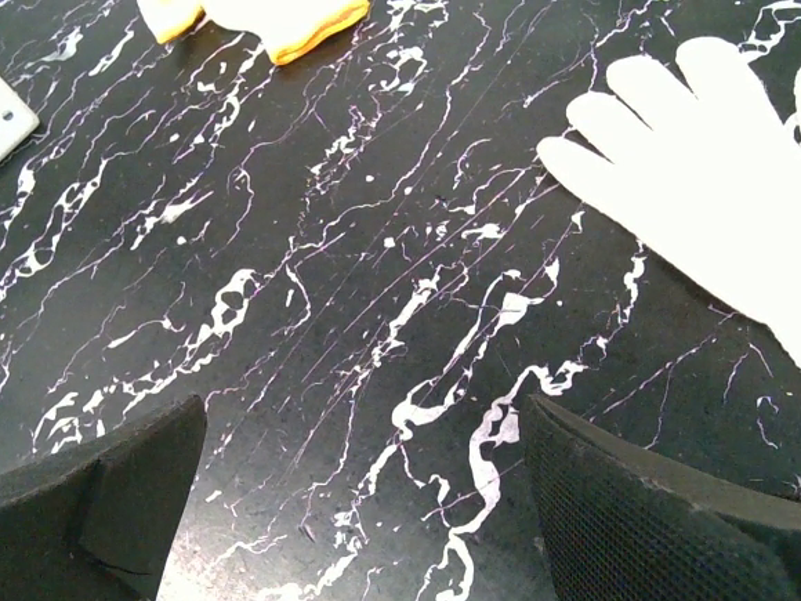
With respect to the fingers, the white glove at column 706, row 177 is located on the right.
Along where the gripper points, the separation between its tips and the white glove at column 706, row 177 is 6.2 in.
